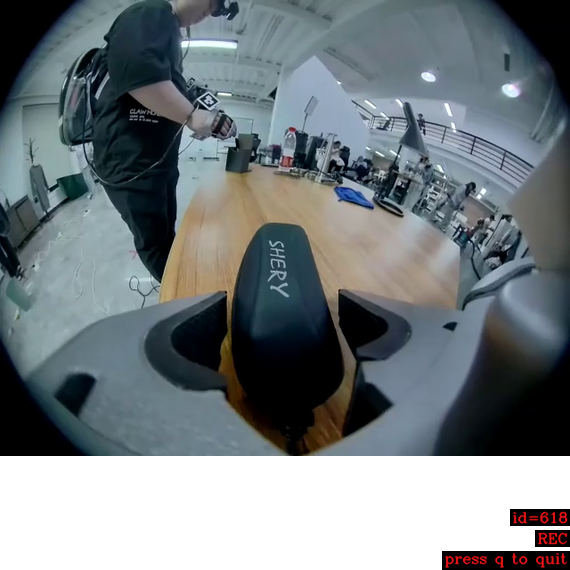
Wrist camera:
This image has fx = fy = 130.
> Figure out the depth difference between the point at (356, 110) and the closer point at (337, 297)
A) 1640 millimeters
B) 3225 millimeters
B
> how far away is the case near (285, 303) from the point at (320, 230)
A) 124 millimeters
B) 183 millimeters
B
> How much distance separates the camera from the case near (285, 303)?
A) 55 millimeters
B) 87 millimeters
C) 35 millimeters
B
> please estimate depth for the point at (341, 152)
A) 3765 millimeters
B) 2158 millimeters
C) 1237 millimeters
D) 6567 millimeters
A
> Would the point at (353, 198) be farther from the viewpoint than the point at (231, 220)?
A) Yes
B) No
A
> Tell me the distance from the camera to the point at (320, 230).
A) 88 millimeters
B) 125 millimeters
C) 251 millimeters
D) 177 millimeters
C
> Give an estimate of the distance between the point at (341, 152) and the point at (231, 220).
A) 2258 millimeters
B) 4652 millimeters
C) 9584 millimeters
B
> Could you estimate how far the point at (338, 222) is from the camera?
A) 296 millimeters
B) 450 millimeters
A
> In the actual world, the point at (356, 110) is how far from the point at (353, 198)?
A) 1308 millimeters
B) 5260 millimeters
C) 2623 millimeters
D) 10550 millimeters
B
